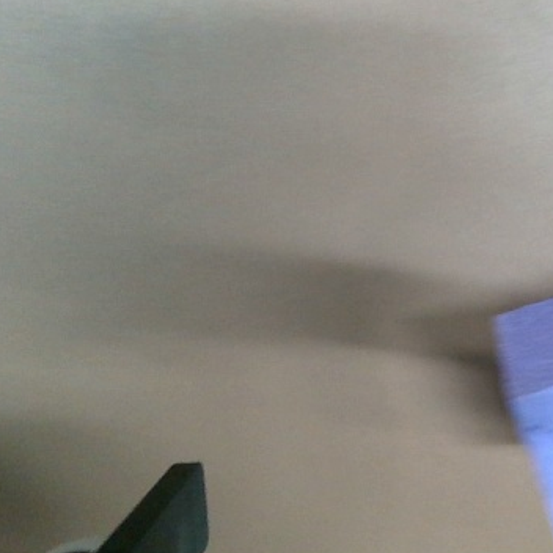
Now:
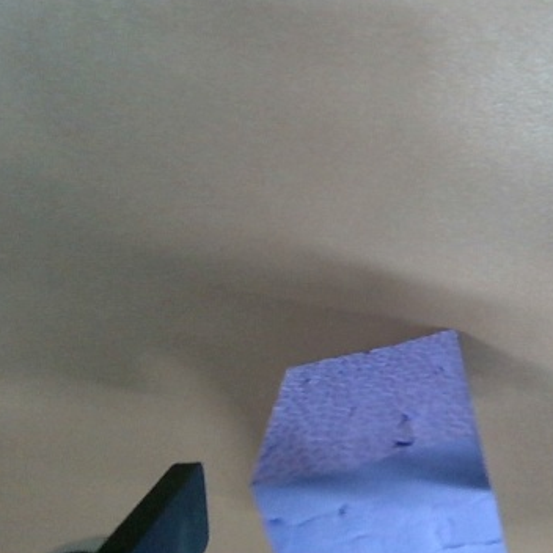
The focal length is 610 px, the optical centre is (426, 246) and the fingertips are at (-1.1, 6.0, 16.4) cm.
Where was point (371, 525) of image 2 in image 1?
out of view
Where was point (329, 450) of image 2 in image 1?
out of view
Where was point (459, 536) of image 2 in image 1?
out of view
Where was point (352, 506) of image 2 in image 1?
out of view
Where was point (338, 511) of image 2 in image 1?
out of view
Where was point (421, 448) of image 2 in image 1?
out of view
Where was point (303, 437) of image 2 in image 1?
[541, 361]
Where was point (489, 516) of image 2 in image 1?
out of view
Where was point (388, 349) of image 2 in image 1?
out of view
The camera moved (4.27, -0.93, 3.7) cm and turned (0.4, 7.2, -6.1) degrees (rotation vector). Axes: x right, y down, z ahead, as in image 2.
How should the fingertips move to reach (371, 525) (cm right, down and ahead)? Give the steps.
In image 1: out of view, so can't triangulate
Depth ≈ 15.3 cm
Right of the camera = (x - centre x) × depth / focal length = (371 - 426) × 15.3 / 610 = -1.4 cm
Down from the camera = (y - centre y) × depth / focal length = (525 - 246) × 15.3 / 610 = 7.0 cm
Offset = (right, down, depth) - fingertips = (-1.4, 7.0, 15.3) - (-1.1, 6.0, 16.4) = (-0.3, 1.0, -1.1) cm
If I closed now, would that point be between the fingertips? yes
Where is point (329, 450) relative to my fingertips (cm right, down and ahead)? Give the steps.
In image 1: out of view, so can't triangulate
Depth ≈ 15.9 cm
Right of the camera = (x - centre x) × depth / focal length = (329 - 426) × 15.9 / 610 = -2.5 cm
Down from the camera = (y - centre y) × depth / focal length = (450 - 246) × 15.9 / 610 = 5.3 cm
Offset = (right, down, depth) - fingertips = (-2.5, 5.3, 15.9) - (-1.1, 6.0, 16.4) = (-1.4, -0.7, -0.5) cm
If I closed now, would that point be between the fingertips? yes
